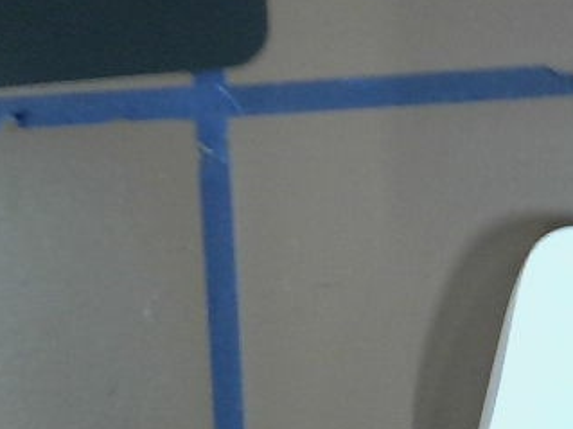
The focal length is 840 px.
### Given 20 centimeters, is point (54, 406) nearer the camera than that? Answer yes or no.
no

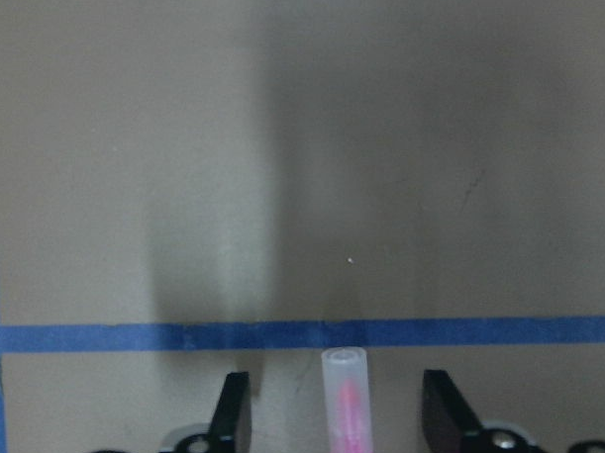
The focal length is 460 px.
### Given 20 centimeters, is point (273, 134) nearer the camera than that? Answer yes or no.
yes

